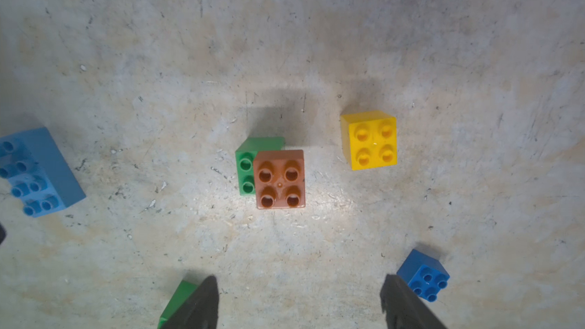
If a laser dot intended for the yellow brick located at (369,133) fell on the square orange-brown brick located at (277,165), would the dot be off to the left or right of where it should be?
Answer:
Left.
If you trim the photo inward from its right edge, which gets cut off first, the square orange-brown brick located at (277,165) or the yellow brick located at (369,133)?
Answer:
The yellow brick.
